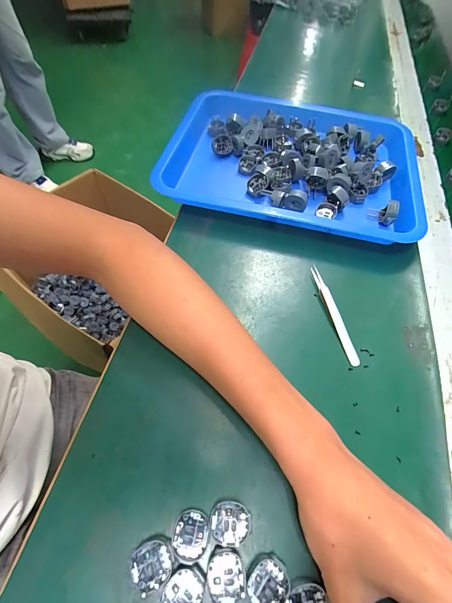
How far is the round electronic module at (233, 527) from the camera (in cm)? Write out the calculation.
Edges: (230, 500), (230, 547)
Physical size across the view ~ 3.2 cm
Size in pixels = 547 - 500 = 47 px
Focal length ~ 300 px
Depth = focal length * physical size / size in pixels = 300 * 3.2 / 47 = 20.4 cm
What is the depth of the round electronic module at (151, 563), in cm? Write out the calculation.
Edges: (150, 538), (150, 594)
Physical size across the view ~ 3.7 cm
Size in pixels = 594 - 538 = 56 px
Depth = focal length * physical size / size in pixels = 300 * 3.7 / 56 = 19.8 cm
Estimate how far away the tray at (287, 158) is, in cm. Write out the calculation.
Edges: (156, 161), (426, 215)
Physical size across the view ~ 38.0 cm
Size in pixels = sqrt((426 - 156)**2 + (215 - 161)**2) = 275 px
Depth = focal length * physical size / size in pixels = 300 * 38.0 / 275 = 41.5 cm
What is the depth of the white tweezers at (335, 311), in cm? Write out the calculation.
Edges: (312, 266), (357, 367)
Physical size across the view ~ 11.2 cm
Size in pixels = sqrt((357 - 312)**2 + (367 - 266)**2) = 111 px
Depth = focal length * physical size / size in pixels = 300 * 11.2 / 111 = 30.3 cm
